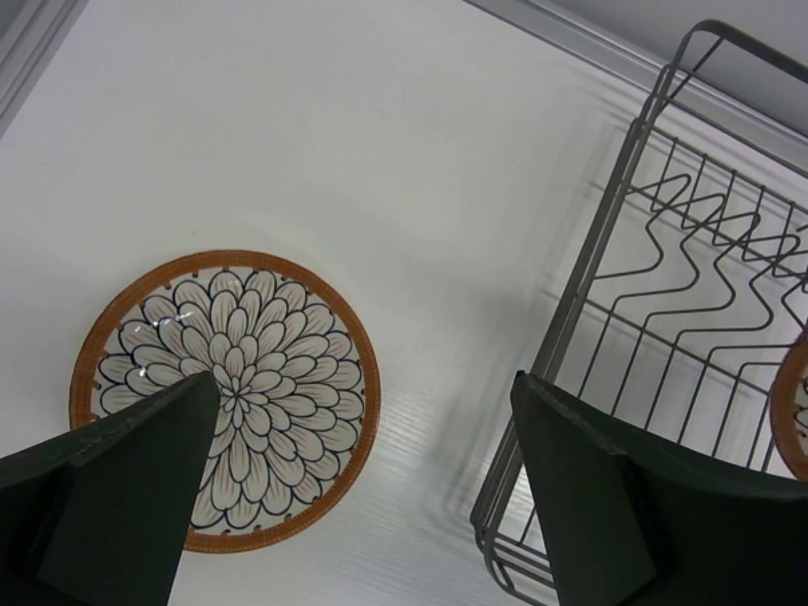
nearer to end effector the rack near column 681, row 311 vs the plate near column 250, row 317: plate
